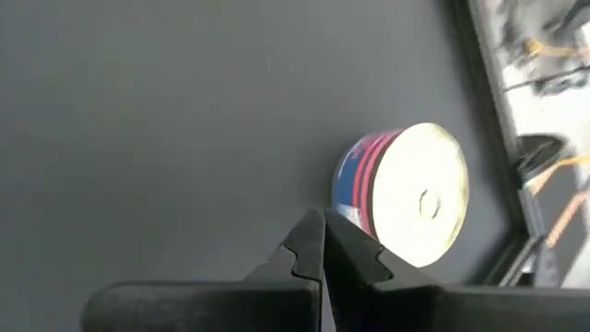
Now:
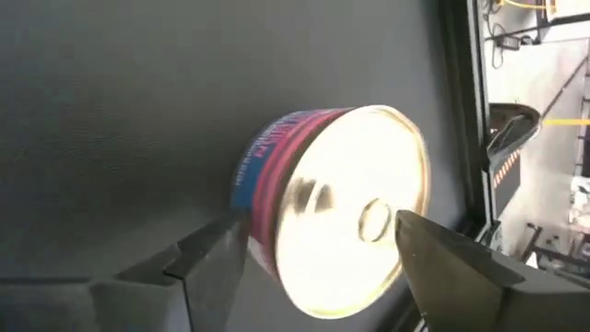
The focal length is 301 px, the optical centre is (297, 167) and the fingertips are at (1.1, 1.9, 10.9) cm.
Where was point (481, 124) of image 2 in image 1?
[512, 149]
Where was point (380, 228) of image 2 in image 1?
[434, 209]
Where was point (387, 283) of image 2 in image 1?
[450, 243]
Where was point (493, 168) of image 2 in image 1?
[529, 185]
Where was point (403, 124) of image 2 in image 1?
[445, 136]
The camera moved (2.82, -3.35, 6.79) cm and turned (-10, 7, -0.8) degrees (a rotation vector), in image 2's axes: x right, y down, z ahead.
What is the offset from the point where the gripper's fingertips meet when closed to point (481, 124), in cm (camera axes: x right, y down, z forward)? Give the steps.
Same point in image 1: (512, 149)
Lens distortion: small
With the camera's turn undone = (512, 149) rotated by (10, -7, 0.8) degrees = (465, 101)
Parallax in y = 101 − 124 = -23 px
Pixels from centre = 101 − 167 = -66 px
Depth = (focal length × move down − pixels from centre × move ahead) / parallax = (301 × (-3.35) − (-66) × 6.79) / (-23) = (-1008.35 − (-448.14)) / (-23) = -560.21 / (-23) = 24.4 cm
Right of the camera ≈ 15.1 cm
Down from the camera ≈ -3.5 cm
Offset = (right, down, depth) − fingertips = (15.1, -3.5, 24.4) − (1.1, 1.9, 10.9) = (14.0, -5.4, 13.5) cm
If I closed now, would that point be between the fingertips? no
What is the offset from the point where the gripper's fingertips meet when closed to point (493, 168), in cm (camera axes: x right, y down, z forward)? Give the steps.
Same point in image 1: (529, 185)
Lens distortion: small
With the camera's turn undone = (529, 185) rotated by (10, -7, 0.8) degrees = (476, 136)
Parallax in y = 136 − 168 = -32 px
Pixels from centre = 136 − 167 = -31 px
Depth = (focal length × move down − pixels from centre × move ahead) / parallax = (301 × (-3.35) − (-31) × 6.79) / (-32) = (-1008.35 − (-210.49)) / (-32) = -797.86 / (-32) = 24.9 cm
Right of the camera ≈ 16.4 cm
Down from the camera ≈ 0.1 cm
Offset = (right, down, depth) − fingertips = (16.4, 0.1, 24.9) − (1.1, 1.9, 10.9) = (15.3, -1.8, 14.0) cm
If I closed now, would that point be between the fingertips? no
